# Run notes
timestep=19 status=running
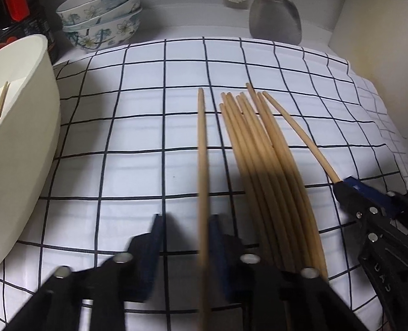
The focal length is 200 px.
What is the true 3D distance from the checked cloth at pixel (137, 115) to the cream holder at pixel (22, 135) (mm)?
103 mm

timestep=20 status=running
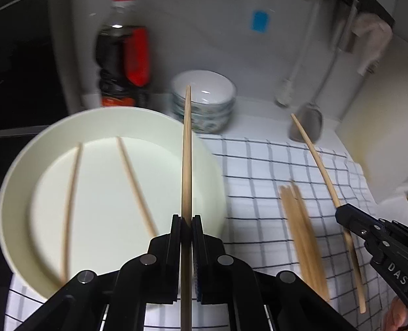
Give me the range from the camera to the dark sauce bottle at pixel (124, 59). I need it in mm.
It's roughly 266 mm from the lens.

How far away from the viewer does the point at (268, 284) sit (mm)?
Roughly 67 mm from the viewpoint.

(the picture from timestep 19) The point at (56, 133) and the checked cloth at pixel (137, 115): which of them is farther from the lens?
I think the checked cloth at pixel (137, 115).

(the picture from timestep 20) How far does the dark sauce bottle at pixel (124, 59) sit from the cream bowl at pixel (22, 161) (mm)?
Approximately 217 mm.

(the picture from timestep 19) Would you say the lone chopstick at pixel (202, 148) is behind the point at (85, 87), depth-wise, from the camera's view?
no

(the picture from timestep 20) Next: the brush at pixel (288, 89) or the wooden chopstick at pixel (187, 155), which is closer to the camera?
It's the wooden chopstick.

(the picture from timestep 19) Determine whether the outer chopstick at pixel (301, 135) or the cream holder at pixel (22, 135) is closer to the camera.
The cream holder is closer.

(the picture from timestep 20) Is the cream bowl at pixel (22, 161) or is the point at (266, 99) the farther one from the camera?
Probably the point at (266, 99).

